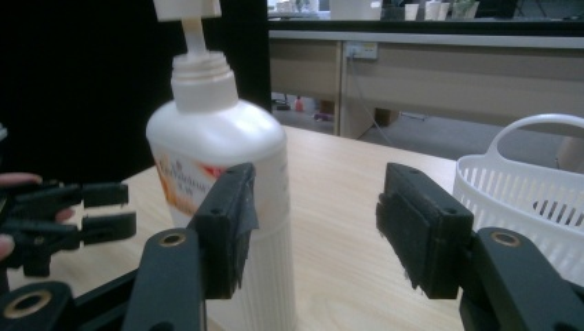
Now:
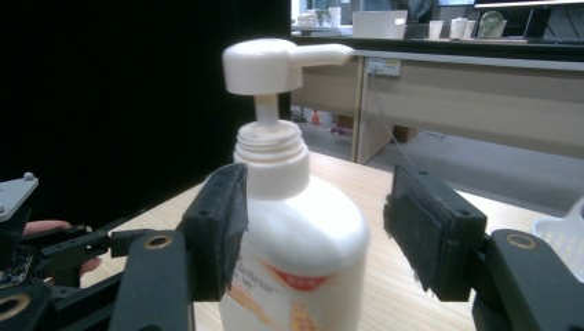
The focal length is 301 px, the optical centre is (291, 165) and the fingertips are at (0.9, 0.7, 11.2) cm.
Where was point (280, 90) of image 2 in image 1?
[198, 14]
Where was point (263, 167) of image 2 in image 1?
[191, 84]
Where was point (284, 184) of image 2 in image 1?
[211, 99]
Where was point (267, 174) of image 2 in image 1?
[194, 90]
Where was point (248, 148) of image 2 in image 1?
[178, 70]
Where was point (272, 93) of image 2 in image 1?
[193, 17]
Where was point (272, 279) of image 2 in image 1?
[203, 176]
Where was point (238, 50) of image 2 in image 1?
out of view
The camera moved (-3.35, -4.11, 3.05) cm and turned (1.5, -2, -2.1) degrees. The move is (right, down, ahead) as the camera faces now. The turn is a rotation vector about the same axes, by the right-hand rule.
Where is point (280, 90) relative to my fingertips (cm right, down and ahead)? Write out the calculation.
Match in image 1: (198, 14)
Lens distortion: small
Corrected for the turn = (198, 14) rotated by (-1.5, 2, 2.1) degrees = (216, 22)
Shift in y = 22 - 90 = -68 px
Pixels from centre = 22 - 165 = -143 px
Depth = (focal length * move down - pixels from centre * move ahead) / shift = (301 * (-4.11) - (-143) * 3.05) / (-68) = (-1237.11 - (-436.15)) / (-68) = -800.96 / (-68) = 11.8 cm
Right of the camera = (x - centre x) * depth / focal length = (280 - 291) * 11.8 / 301 = -0.4 cm
Down from the camera = (y - centre y) * depth / focal length = (90 - 165) * 11.8 / 301 = -2.9 cm
Offset = (right, down, depth) - fingertips = (-0.4, -2.9, 11.8) - (0.9, 0.7, 11.2) = (-1.3, -3.6, 0.6) cm
Between the fingers? no
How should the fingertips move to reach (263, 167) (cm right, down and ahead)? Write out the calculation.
Match in image 1: (191, 84)
Lens distortion: small
Corrected for the turn = (191, 84) rotated by (-1.5, 2, 2.1) degrees = (206, 90)
Shift in y = 90 - 167 = -77 px
Pixels from centre = 90 - 165 = -75 px
Depth = (focal length * move down - pixels from centre * move ahead) / shift = (301 * (-4.11) - (-75) * 3.05) / (-77) = (-1237.11 - (-228.75)) / (-77) = -1008.36 / (-77) = 13.1 cm
Right of the camera = (x - centre x) * depth / focal length = (263 - 291) * 13.1 / 301 = -1.2 cm
Down from the camera = (y - centre y) * depth / focal length = (167 - 165) * 13.1 / 301 = 0.1 cm
Offset = (right, down, depth) - fingertips = (-1.2, 0.1, 13.1) - (0.9, 0.7, 11.2) = (-2.1, -0.6, 1.9) cm
Between the fingers? no
